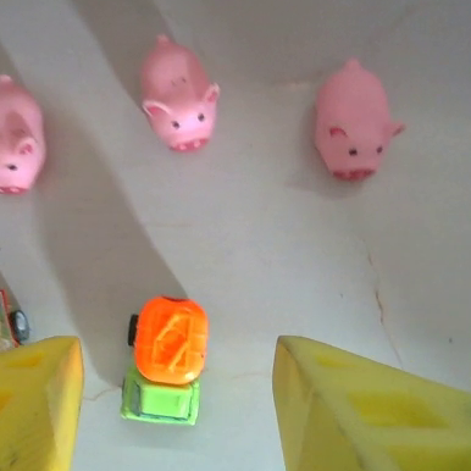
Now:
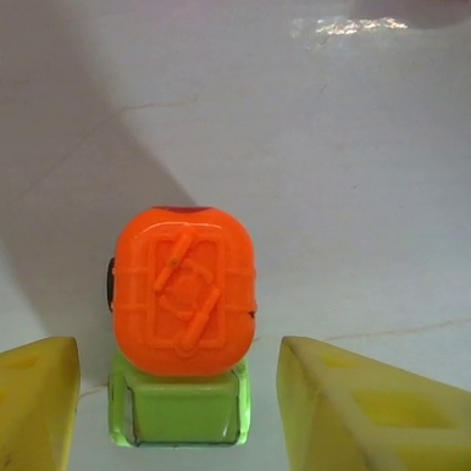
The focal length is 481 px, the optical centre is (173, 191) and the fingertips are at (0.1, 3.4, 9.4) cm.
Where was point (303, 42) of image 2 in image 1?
[255, 198]
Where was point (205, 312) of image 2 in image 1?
[180, 353]
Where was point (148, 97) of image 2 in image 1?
[162, 219]
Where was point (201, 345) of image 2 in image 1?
[176, 369]
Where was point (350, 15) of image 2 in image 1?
[285, 184]
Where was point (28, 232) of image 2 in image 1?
[83, 292]
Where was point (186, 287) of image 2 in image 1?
[172, 339]
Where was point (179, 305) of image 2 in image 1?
[168, 348]
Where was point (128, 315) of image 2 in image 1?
[143, 351]
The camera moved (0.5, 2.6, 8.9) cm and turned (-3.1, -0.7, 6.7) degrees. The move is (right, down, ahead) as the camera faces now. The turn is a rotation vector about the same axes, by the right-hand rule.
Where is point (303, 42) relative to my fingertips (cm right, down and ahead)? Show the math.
Match in image 1: (255, 198)
Lens distortion: small
Corrected for the turn = (255, 198) rotated by (3.1, 0.7, -6.7) degrees = (260, 162)
Parallax in y = 162 - 42 = 120 px
Pixels from centre = 162 - 191 = -29 px
Depth = (focal length * move down - pixels from centre * move ahead) / parallax = (481 * 2.6 - (-29) * 8.9) / 120 = (1250.6 - (-258.1)) / 120 = 1508.7 / 120 = 12.6 cm
Right of the camera = (x - centre x) * depth / focal length = (303 - 173) * 12.6 / 481 = 3.4 cm
Down from the camera = (y - centre y) * depth / focal length = (42 - 191) * 12.6 / 481 = -3.9 cm
Offset = (right, down, depth) - fingertips = (3.4, -3.9, 12.6) - (0.1, 3.4, 9.4) = (3.3, -7.3, 3.2) cm
If I closed now, would that point be between the fingertips? no
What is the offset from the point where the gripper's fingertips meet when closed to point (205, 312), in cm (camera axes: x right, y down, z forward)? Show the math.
Match in image 1: (180, 353)
Lens distortion: small
Corrected for the turn = (180, 353) rotated by (3.1, 0.7, -6.7) degrees = (203, 322)
Parallax in y = 322 - 312 = 10 px
Pixels from centre = 322 - 191 = 131 px
Depth = (focal length * move down - pixels from centre * move ahead) / parallax = (481 * 2.6 - 131 * 8.9) / 10 = (1250.6 - 1165.9) / 10 = 84.7 / 10 = 8.5 cm
Right of the camera = (x - centre x) * depth / focal length = (205 - 173) * 8.5 / 481 = 0.6 cm
Down from the camera = (y - centre y) * depth / focal length = (312 - 191) * 8.5 / 481 = 2.1 cm
Offset = (right, down, depth) - fingertips = (0.6, 2.1, 8.5) - (0.1, 3.4, 9.4) = (0.5, -1.3, -0.9) cm
If I closed now, would that point be between the fingertips? no
